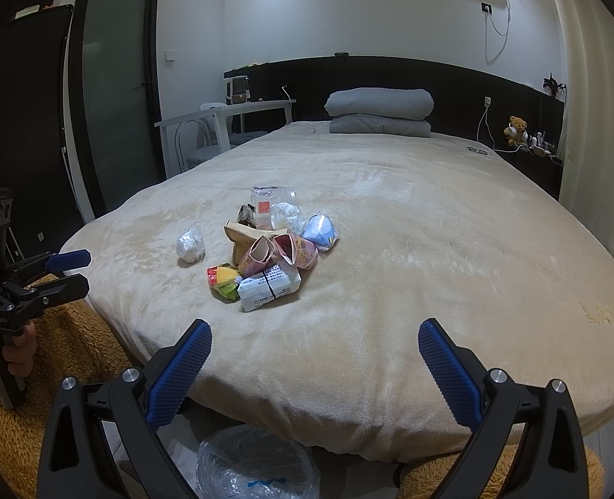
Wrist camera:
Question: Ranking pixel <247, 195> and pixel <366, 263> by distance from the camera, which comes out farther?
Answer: pixel <247, 195>

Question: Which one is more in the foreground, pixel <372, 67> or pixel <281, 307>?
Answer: pixel <281, 307>

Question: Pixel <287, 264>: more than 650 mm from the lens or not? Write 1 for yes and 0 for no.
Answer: 0

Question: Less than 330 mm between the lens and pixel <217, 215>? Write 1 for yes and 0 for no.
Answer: 0

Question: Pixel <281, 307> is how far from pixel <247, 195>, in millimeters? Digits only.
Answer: 324

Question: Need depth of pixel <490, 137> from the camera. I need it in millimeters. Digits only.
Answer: 1464

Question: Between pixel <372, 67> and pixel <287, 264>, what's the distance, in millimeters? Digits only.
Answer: 1958

